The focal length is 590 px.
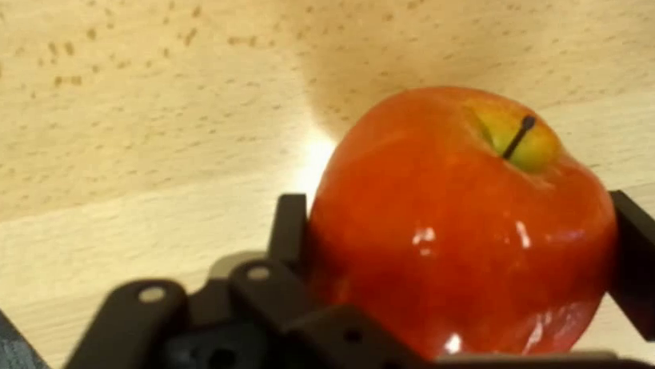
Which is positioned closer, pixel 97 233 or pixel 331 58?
pixel 331 58

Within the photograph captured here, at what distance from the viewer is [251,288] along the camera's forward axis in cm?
11.1

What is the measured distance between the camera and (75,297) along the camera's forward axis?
0.813ft

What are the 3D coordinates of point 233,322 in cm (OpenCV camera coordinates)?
(-1.8, 2.6, 11.2)

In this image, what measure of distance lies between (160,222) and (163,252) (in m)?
0.015

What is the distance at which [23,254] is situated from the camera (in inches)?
9.18

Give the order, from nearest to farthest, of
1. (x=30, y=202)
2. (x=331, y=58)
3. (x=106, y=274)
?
(x=331, y=58) → (x=30, y=202) → (x=106, y=274)

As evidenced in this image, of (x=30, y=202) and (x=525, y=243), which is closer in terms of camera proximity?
(x=525, y=243)

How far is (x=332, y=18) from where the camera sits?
0.590 ft

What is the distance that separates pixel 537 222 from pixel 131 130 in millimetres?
137

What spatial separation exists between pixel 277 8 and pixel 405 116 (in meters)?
0.059

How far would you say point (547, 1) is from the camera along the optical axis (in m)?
0.178

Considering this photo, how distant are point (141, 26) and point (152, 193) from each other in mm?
63

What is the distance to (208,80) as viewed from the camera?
191 mm

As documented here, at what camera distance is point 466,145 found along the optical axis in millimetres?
135

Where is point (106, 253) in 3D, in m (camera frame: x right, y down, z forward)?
(-0.086, 0.027, 0.234)

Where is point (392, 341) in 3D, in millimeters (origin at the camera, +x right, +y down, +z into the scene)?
(10, 24, 88)

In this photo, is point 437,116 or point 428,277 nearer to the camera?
point 428,277

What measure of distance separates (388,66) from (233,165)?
0.213ft

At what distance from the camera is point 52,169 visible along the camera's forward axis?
8.27 inches

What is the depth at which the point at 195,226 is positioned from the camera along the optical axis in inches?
8.93

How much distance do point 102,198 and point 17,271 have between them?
5.4 cm

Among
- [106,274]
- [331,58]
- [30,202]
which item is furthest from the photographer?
[106,274]
